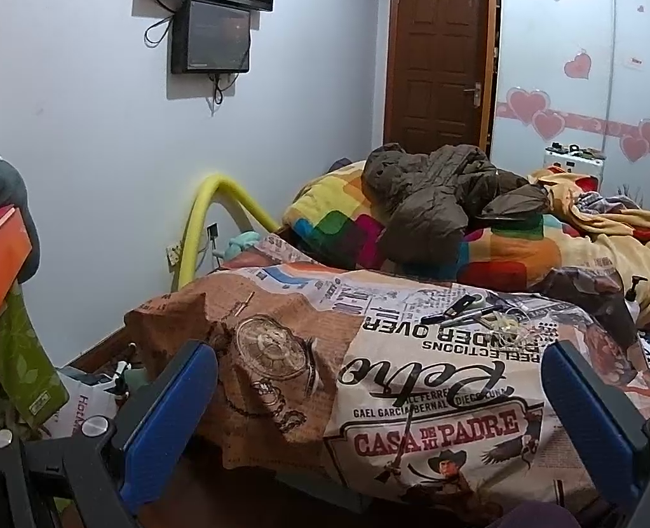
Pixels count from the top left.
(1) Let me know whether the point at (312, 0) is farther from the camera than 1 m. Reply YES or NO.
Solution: YES
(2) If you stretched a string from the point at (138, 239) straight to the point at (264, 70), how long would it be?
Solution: Approx. 1.04 m
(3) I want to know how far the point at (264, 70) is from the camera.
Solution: Approx. 1.77 m
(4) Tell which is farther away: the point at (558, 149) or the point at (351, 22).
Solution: The point at (351, 22)
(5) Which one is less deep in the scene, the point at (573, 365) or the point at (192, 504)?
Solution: The point at (573, 365)
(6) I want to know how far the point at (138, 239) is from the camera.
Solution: Approx. 1.36 m
